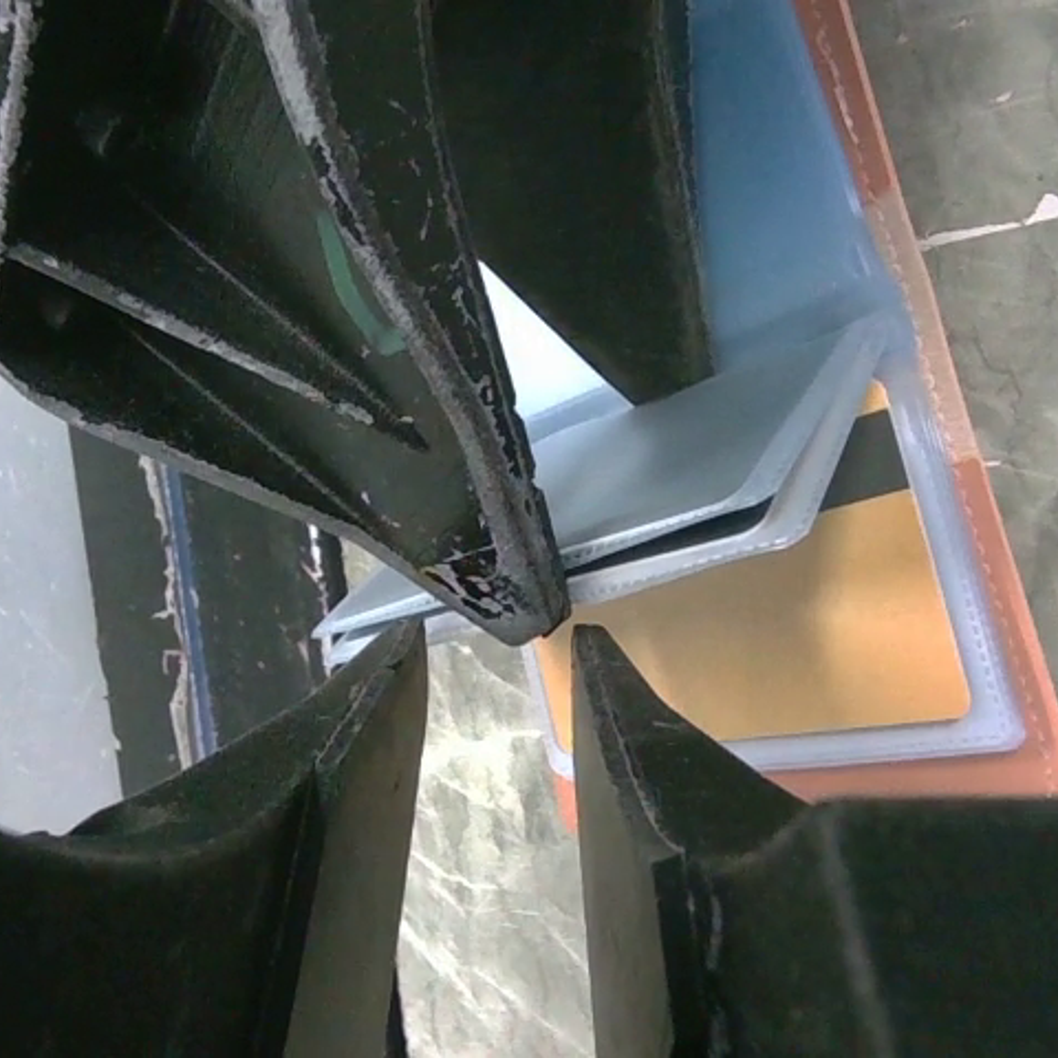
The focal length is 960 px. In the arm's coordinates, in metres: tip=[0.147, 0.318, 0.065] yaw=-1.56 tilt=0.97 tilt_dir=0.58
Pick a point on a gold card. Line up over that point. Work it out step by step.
Gold card: pixel (770, 629)
Going straight down, the gripper lands at: (639, 604)
Error right in the image: about 0.027 m
Error up in the image: about -0.001 m
Image right, in the arm's axes = (cos(yaw), sin(yaw)) = (cos(-1.56), sin(-1.56)) = (0.011, -1.000)
Image up, in the arm's axes = (-sin(yaw), cos(yaw)) = (1.000, 0.011)
Move = error right * image right + error up * image up = 0.027 * (0.011, -1.000) + (-0.001) * (1.000, 0.011) = (-0.001, -0.027) m
New position = tip + move = (0.147, 0.318) + (-0.001, -0.027) = (0.146, 0.291) m
Length of the move = sqrt((-0.001)^2 + (-0.027)^2) = 0.027 m
Lined up before the move (within 0.02 m)? 0.027 >= 0.02, so no
